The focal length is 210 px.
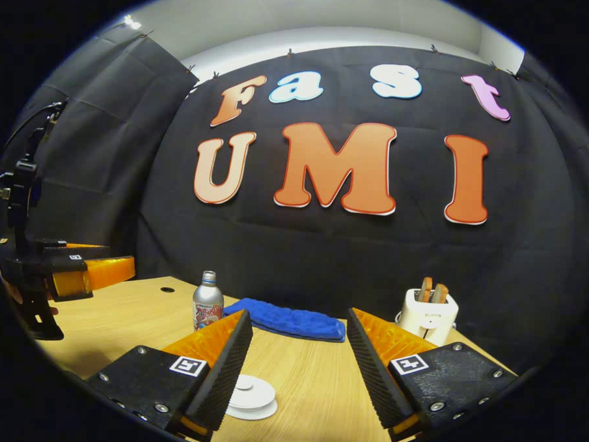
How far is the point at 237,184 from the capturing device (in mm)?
686

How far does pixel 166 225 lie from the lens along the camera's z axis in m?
0.777

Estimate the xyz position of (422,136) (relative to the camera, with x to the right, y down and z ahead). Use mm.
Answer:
(379, -286, 489)

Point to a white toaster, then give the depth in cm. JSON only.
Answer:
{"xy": [428, 315], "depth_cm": 30.7}

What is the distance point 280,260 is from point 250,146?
1.511 feet

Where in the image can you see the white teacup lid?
(250, 396)

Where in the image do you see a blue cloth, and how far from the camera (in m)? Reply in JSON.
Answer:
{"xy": [288, 320], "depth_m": 0.509}

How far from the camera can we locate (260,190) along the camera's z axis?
2.174 ft

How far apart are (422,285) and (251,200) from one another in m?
0.610

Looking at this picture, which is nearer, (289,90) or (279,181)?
(279,181)

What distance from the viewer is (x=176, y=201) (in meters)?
0.774

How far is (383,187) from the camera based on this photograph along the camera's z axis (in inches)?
20.63

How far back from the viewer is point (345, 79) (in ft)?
2.063

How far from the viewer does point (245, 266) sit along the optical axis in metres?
0.665

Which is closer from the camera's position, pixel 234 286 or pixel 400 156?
pixel 400 156

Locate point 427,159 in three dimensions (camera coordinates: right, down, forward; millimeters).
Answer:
(377, -199, 480)

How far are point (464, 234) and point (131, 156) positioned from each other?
4.383ft

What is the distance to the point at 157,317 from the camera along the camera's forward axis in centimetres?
39.7

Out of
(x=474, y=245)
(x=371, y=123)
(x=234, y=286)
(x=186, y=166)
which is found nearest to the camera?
(x=474, y=245)

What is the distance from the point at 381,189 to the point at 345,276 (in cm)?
29.7
